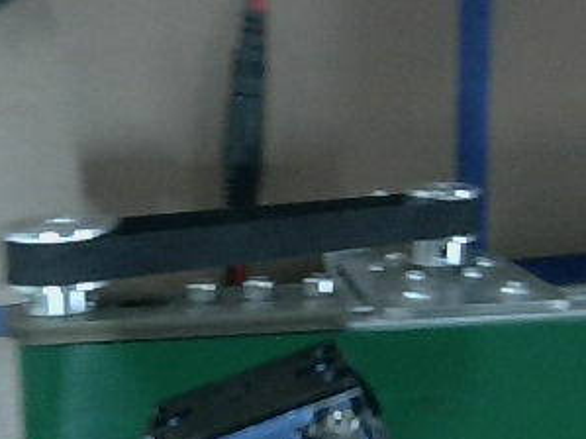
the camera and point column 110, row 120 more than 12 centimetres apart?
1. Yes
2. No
1.

